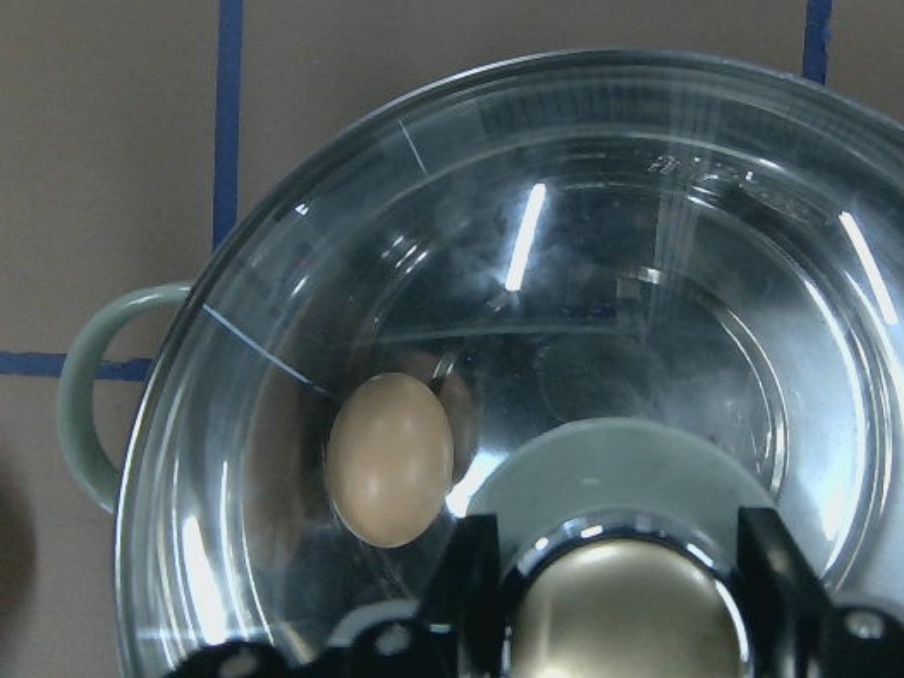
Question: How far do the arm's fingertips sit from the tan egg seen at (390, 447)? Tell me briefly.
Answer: 12.0 centimetres, roughly.

